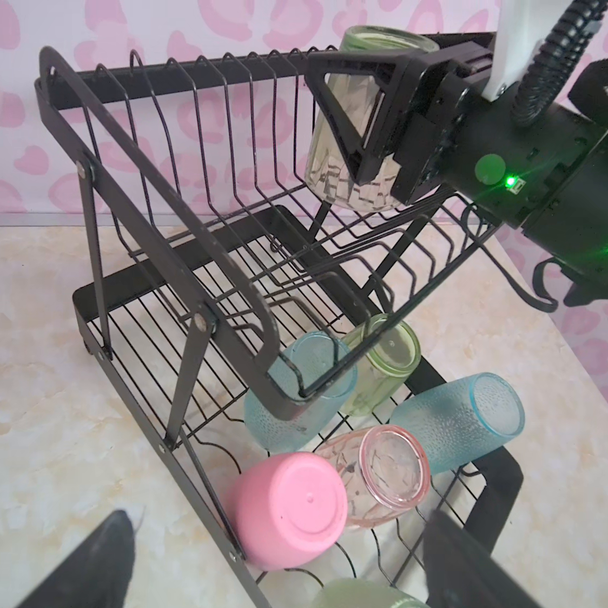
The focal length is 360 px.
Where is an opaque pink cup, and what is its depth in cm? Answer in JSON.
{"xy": [286, 499], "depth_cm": 23.9}
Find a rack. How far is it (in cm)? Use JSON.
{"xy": [279, 249], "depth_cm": 50.5}
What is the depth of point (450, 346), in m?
0.545
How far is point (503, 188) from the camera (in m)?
0.193
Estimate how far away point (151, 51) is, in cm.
35.8
